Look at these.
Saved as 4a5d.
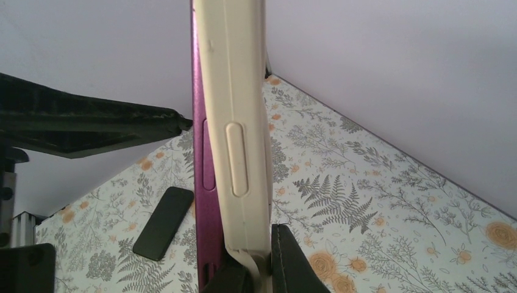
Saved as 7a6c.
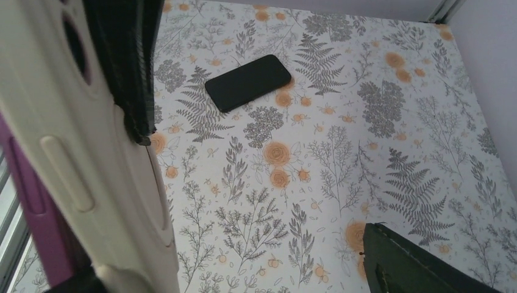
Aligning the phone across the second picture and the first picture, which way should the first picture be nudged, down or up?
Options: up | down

up

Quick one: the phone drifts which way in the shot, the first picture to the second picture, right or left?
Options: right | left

right

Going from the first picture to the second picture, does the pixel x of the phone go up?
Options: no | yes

yes

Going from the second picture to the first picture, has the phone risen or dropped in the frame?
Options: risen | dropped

dropped

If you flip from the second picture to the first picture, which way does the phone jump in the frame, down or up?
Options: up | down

down

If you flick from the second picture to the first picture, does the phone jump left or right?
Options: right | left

left

